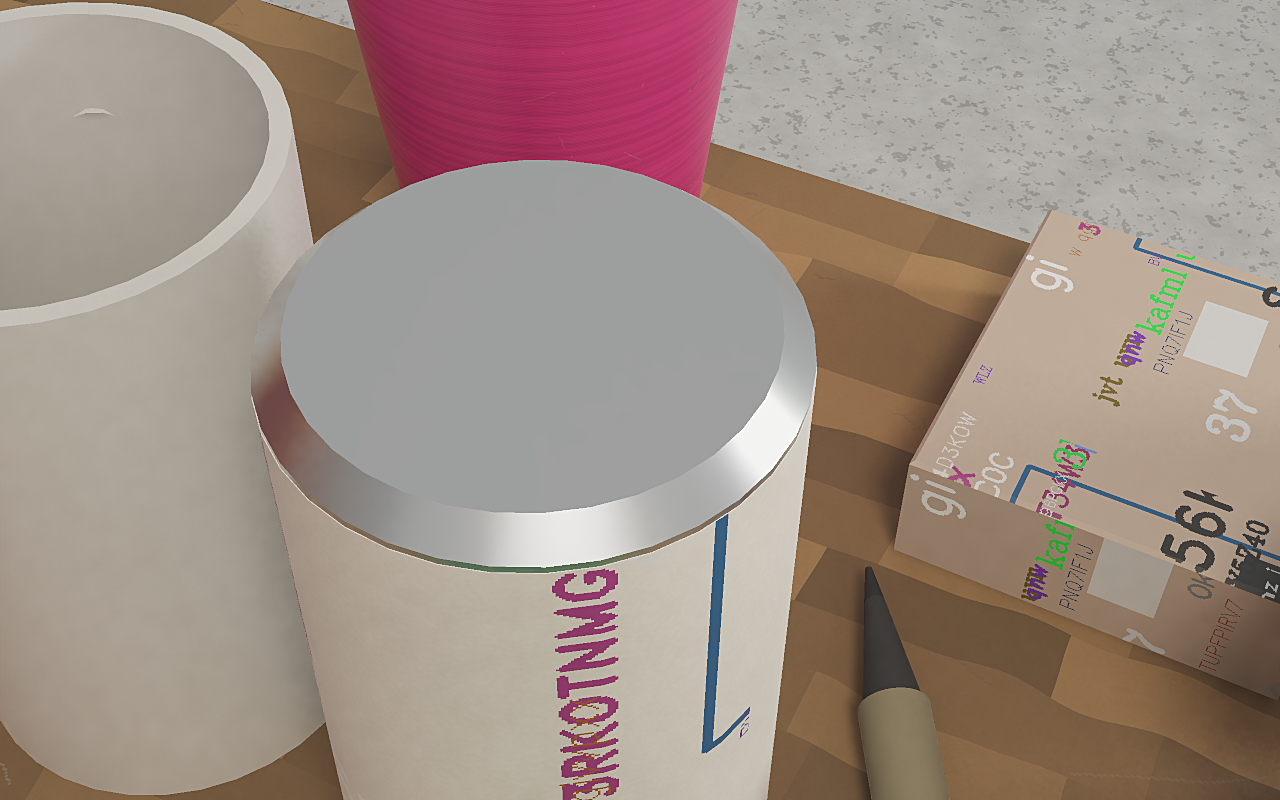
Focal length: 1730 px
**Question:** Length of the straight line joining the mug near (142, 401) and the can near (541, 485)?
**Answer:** Around 7.3 cm.

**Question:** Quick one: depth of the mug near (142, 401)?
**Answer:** Maybe 23.0 cm.

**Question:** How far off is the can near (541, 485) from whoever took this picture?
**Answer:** I'd estimate 18.3 cm.

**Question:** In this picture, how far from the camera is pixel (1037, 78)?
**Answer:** 172.4 cm.

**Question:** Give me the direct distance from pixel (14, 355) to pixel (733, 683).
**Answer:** approx 9.9 cm

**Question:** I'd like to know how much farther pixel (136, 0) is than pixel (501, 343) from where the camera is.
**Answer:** Just about 25.8 cm.

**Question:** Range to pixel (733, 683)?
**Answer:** Maybe 21.5 cm.

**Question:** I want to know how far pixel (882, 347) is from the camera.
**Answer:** Close to 37.0 cm.

